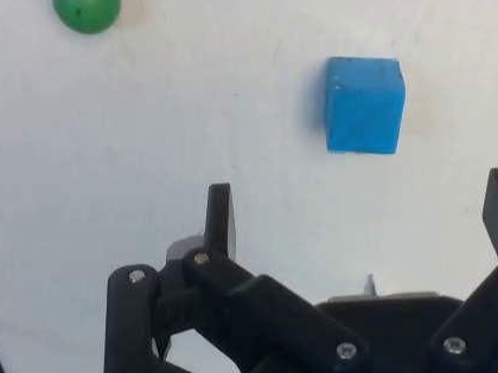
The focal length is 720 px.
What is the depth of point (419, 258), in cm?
63.9
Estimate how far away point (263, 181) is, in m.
0.587
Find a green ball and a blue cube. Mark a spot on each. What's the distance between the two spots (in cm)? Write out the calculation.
Green ball: pixel (101, 15), depth ≈ 46.2 cm
Blue cube: pixel (365, 87), depth ≈ 47.9 cm
Gap across the image ≈ 17.5 cm
Depth gap = 47.9 - 46.2 = 1.7 cm
Distance = √(gap across the image² + depth gap²) = √(17.5² + 1.7²) = 17.6 cm
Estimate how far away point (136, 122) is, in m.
0.554
